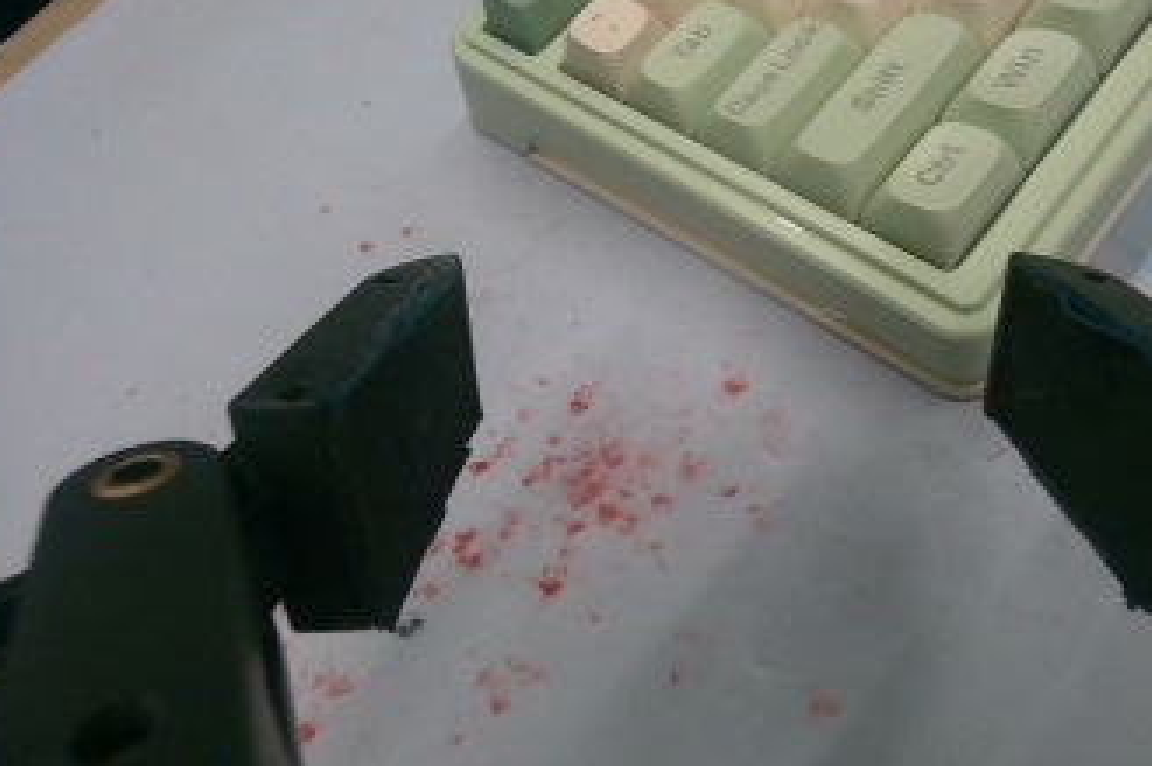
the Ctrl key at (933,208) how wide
0.9 inches.

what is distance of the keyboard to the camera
5.1 inches.

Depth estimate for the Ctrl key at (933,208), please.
4.7 inches.

